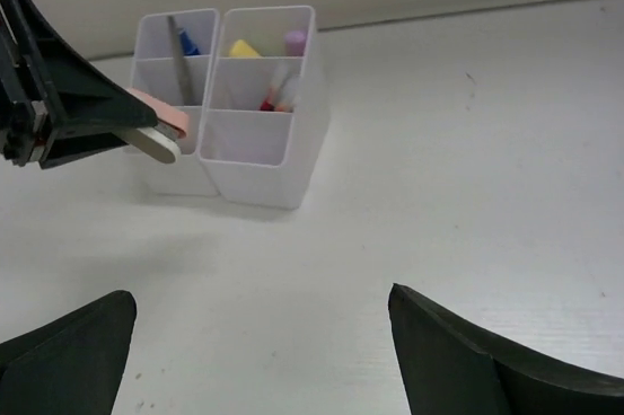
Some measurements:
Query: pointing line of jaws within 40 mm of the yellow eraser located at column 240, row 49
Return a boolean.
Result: False
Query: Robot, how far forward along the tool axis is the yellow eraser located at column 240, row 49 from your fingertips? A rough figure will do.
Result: 351 mm
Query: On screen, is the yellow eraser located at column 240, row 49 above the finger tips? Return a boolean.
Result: True
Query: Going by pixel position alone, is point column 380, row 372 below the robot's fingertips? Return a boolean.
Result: True
